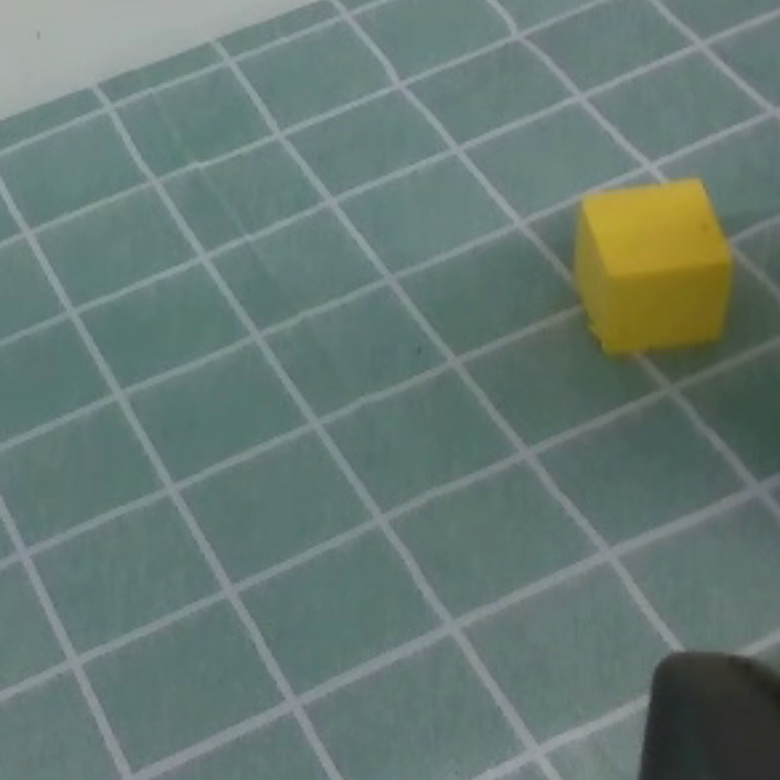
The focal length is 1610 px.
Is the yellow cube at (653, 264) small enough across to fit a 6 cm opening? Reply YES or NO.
YES

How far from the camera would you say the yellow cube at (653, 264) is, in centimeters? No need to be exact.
47 cm

